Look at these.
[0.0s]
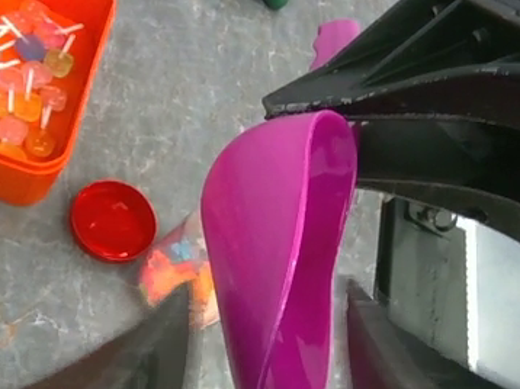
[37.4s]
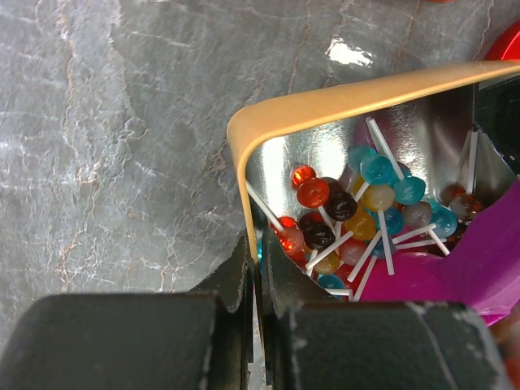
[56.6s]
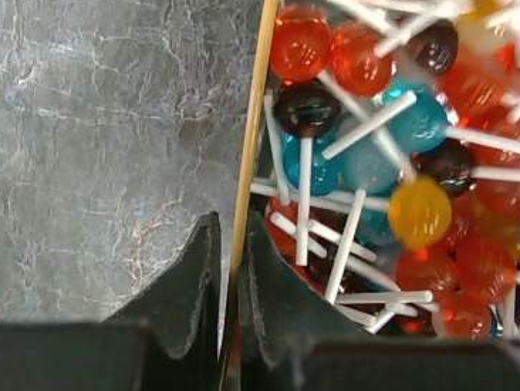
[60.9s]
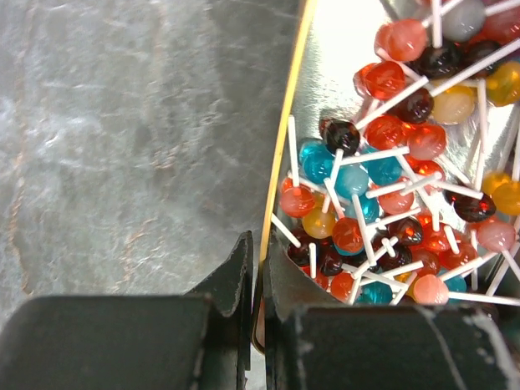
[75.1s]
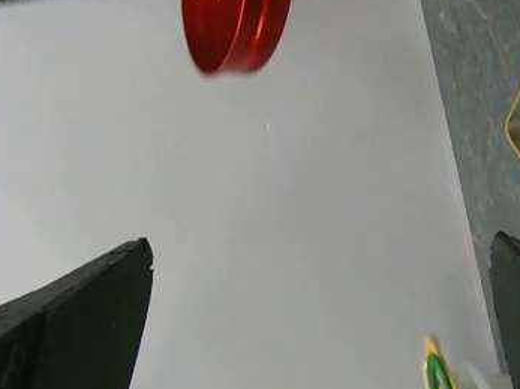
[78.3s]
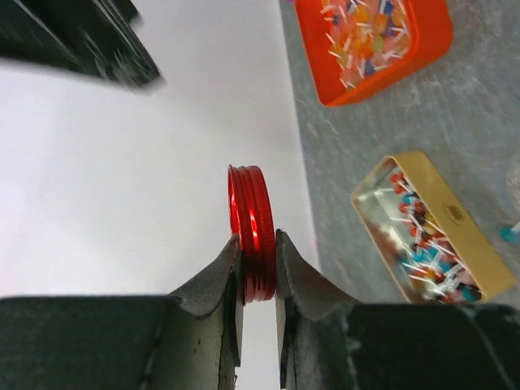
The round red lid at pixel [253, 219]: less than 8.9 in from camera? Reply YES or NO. YES
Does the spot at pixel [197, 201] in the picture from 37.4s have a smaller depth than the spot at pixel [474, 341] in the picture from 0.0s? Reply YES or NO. YES
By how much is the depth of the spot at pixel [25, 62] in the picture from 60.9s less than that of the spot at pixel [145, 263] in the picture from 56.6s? 1.8 in
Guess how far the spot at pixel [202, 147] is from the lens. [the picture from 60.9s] 5.8 in
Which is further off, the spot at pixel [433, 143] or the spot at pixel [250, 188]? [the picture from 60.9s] the spot at pixel [250, 188]
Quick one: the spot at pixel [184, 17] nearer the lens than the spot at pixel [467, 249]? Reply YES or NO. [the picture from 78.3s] NO
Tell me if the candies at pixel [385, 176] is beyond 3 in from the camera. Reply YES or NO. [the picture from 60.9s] YES
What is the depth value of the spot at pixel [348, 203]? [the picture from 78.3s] 22.6 in
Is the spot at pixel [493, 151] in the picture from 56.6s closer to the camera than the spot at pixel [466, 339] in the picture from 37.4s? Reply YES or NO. NO
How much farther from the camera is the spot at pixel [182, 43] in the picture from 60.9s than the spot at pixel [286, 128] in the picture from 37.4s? 1.5 in
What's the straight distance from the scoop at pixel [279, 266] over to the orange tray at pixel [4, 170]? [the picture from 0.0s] 11.2 in
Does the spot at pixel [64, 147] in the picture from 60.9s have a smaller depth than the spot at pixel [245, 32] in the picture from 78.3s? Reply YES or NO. YES
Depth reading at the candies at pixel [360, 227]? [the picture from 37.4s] 5.9 in
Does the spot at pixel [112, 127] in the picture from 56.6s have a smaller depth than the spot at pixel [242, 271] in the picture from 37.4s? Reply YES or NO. NO
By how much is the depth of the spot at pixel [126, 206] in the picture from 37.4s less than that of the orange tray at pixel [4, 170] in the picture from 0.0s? 7.7 in
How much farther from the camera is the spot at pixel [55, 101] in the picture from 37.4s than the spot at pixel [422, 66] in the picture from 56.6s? 0.8 in
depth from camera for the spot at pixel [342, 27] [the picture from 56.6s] 5.3 in
